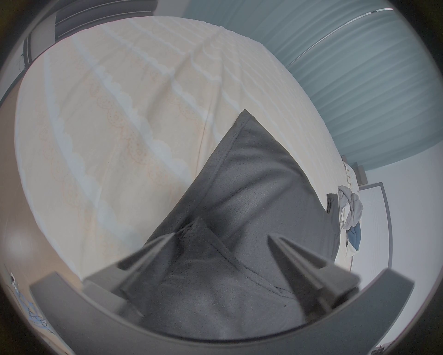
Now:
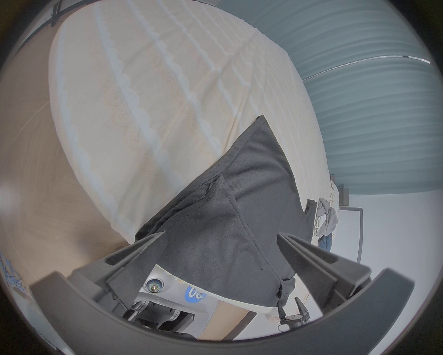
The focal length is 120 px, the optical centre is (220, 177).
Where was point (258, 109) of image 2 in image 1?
[239, 104]
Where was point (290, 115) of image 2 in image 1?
[282, 104]
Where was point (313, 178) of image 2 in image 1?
[327, 167]
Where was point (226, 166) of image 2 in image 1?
[202, 197]
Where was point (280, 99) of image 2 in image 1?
[266, 88]
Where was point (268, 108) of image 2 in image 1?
[253, 100]
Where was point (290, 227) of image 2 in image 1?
[315, 236]
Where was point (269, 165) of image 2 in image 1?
[271, 173]
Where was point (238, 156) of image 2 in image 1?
[219, 175]
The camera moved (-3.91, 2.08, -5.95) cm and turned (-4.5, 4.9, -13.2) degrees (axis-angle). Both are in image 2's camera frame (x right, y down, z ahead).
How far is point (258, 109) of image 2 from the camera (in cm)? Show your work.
Same point in image 1: (239, 104)
Lens distortion: too large to triangulate
Depth by eye ≈ 24.4 cm
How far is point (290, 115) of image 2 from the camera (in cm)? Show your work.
Same point in image 1: (282, 104)
Lens distortion: too large to triangulate
Depth by eye ≈ 37.3 cm
